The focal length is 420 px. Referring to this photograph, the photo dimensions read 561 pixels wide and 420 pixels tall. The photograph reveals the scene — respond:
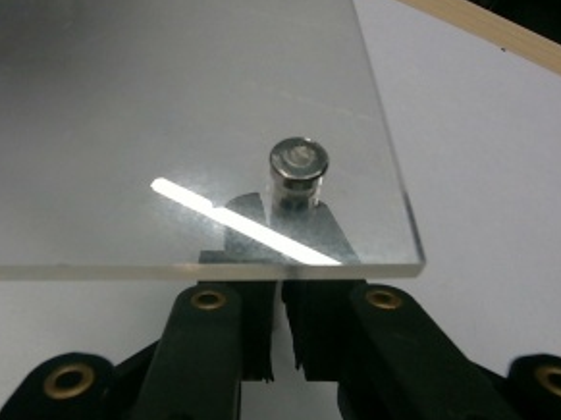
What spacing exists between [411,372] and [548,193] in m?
0.15

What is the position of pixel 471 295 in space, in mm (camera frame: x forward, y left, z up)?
(138, -59, -27)

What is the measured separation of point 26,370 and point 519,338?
0.454 feet

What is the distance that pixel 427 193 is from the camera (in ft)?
0.52

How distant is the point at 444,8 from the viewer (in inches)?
11.38

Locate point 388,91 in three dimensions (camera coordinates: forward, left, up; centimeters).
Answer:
(18.7, -4.6, 5.1)

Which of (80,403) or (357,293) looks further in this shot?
(357,293)

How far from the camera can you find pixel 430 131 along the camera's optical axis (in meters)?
0.18

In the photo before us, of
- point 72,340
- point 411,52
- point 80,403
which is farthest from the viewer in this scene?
point 411,52

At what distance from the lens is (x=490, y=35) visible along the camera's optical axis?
0.934ft

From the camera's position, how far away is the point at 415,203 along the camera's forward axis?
0.15m

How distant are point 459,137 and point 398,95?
3.1cm

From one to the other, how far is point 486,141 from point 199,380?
0.17m

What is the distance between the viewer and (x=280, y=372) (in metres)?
0.10

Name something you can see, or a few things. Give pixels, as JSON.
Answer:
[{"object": "metal standoff", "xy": [297, 160]}, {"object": "sheet", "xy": [68, 122]}]

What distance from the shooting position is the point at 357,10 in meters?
0.22

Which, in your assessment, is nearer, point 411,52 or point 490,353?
point 490,353

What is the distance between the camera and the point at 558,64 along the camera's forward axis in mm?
283
